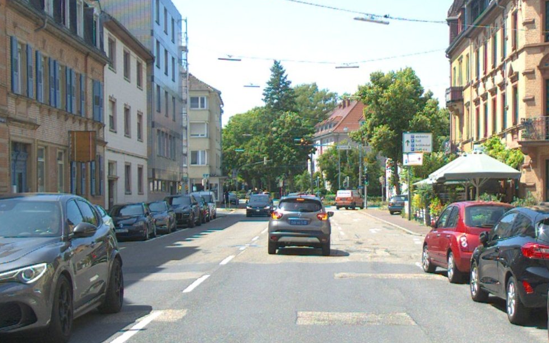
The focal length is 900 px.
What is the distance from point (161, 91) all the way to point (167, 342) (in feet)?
168

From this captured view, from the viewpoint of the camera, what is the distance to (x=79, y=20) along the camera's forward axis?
40824 mm

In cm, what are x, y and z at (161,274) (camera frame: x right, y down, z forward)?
(-233, 203, 1872)

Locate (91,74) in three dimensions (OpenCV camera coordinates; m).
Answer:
(-8.49, -4.30, 42.55)

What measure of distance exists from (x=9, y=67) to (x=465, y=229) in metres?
19.5

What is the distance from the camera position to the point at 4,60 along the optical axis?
3057 centimetres

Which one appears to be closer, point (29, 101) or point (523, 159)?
point (29, 101)

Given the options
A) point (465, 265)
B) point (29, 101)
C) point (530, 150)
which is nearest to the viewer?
point (465, 265)

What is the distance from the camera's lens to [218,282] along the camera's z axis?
54.0 feet

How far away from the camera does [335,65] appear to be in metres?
50.1

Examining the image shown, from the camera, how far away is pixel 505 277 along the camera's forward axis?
11031 mm

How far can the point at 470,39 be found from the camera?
55397 mm

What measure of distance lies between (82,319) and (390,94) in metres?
70.9

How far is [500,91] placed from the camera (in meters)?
46.7

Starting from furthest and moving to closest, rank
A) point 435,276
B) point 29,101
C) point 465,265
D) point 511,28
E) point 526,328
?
point 511,28 → point 29,101 → point 435,276 → point 465,265 → point 526,328

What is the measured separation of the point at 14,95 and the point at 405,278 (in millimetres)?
18544

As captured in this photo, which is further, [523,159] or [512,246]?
[523,159]

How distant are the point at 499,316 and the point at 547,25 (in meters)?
30.8

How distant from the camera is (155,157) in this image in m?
57.6

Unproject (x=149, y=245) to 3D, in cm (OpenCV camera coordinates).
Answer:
(-427, 242, 3112)

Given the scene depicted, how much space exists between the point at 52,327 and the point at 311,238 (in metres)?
14.4

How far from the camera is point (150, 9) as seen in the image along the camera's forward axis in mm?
57693

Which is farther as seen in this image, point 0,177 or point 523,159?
point 523,159
